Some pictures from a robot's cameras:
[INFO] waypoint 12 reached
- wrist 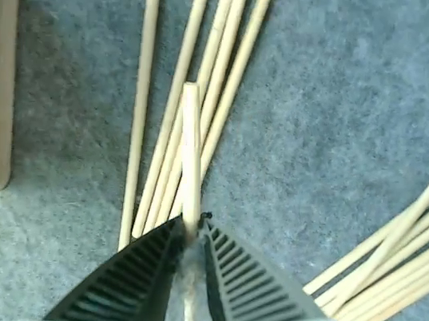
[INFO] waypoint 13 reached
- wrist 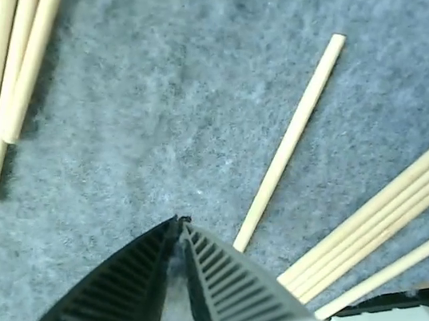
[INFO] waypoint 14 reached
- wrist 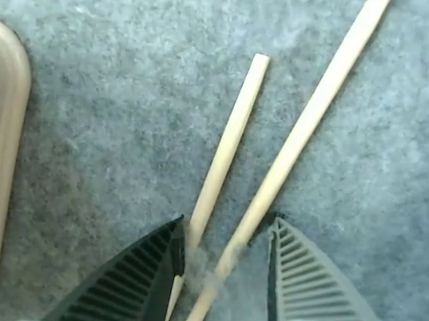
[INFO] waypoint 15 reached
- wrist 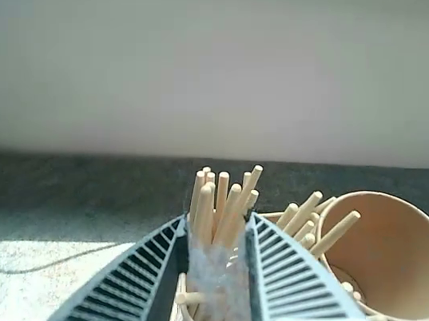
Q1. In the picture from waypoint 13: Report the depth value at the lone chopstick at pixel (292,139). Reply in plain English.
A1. The lone chopstick at pixel (292,139) has a depth from the camera of 146 mm.

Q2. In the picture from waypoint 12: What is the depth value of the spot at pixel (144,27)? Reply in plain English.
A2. The camera is separated from the spot at pixel (144,27) by 177 mm.

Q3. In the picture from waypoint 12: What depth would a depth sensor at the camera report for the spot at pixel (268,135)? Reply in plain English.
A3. By my estimate, the spot at pixel (268,135) is 192 mm from the camera.

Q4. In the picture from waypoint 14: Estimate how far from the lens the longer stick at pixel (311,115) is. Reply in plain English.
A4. From where the picture was taken, the longer stick at pixel (311,115) is about 107 mm away.

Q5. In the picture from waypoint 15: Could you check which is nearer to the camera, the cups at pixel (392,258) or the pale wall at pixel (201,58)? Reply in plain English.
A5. In the comparison between the cups at pixel (392,258) and the pale wall at pixel (201,58), the closer to the camera is the cups.

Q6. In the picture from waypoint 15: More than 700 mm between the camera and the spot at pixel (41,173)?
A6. no

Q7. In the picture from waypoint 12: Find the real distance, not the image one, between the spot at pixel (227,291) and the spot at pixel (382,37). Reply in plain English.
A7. The vector from the spot at pixel (227,291) to the spot at pixel (382,37) has a length of 141 mm.

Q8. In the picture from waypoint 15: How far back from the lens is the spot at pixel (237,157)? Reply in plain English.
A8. The spot at pixel (237,157) appears at a camera distance of 458 mm.

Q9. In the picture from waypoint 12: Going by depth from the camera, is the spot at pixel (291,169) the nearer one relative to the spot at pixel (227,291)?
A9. no

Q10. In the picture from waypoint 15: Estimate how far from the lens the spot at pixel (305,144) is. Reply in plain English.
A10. Along the camera's viewing axis, the spot at pixel (305,144) is 453 mm out.

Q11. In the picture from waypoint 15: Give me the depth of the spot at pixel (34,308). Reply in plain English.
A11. The camera sees the spot at pixel (34,308) at a depth of 309 mm.

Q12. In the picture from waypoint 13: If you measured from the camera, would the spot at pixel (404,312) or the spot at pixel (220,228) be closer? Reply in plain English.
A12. Comparing the spot at pixel (404,312) and the spot at pixel (220,228), the smaller distance from the camera belongs to the spot at pixel (220,228).

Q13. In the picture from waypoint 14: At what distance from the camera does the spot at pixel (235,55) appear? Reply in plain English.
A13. The spot at pixel (235,55) appears at a camera distance of 110 mm.

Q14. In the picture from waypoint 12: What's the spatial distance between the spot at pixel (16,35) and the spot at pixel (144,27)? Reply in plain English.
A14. The vector from the spot at pixel (16,35) to the spot at pixel (144,27) has a length of 72 mm.

